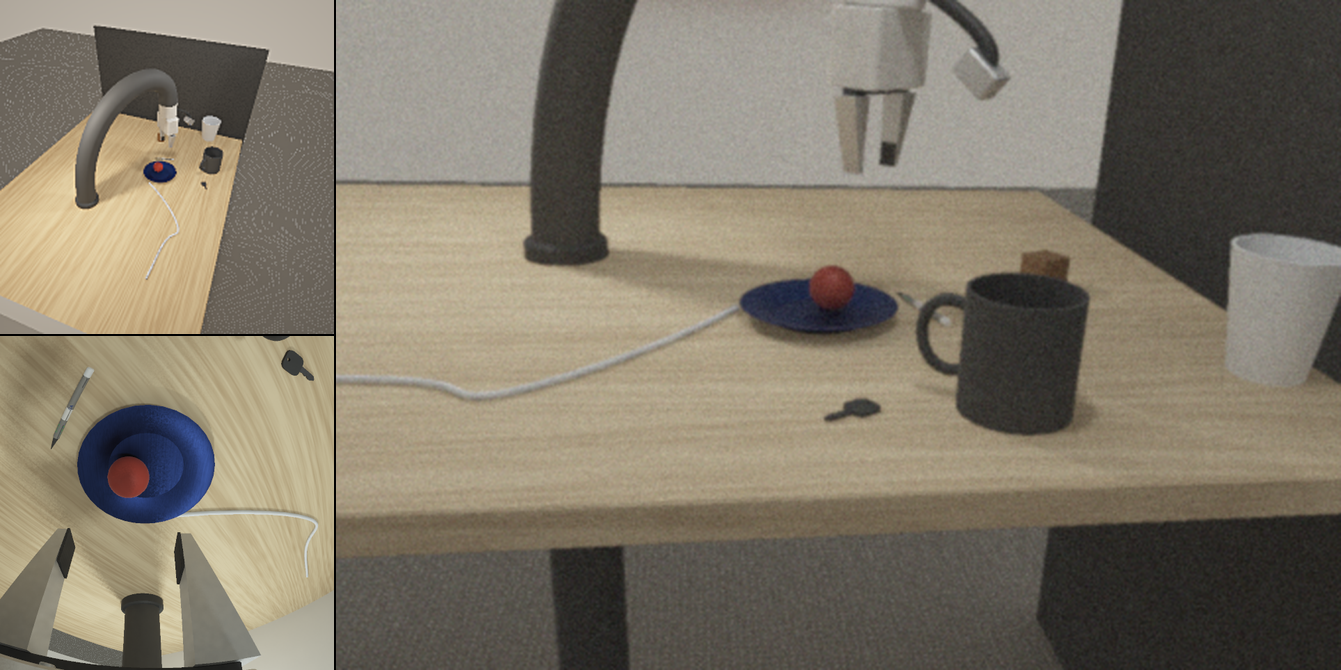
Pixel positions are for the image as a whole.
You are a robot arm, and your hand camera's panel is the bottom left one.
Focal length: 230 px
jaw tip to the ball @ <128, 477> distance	0.102 m
